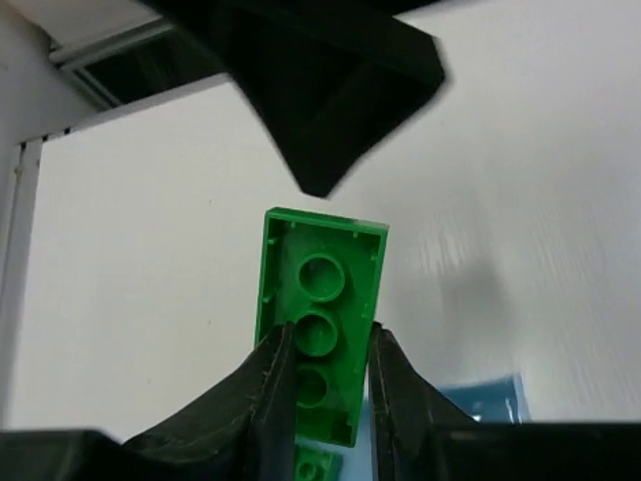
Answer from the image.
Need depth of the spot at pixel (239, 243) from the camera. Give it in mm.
468 mm.
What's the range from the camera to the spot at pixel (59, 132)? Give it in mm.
632 mm.
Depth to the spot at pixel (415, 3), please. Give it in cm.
54.6 cm.
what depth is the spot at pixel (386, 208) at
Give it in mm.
431 mm.
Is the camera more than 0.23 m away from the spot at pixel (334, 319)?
No.
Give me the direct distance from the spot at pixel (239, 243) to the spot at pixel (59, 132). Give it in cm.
30.4 cm.
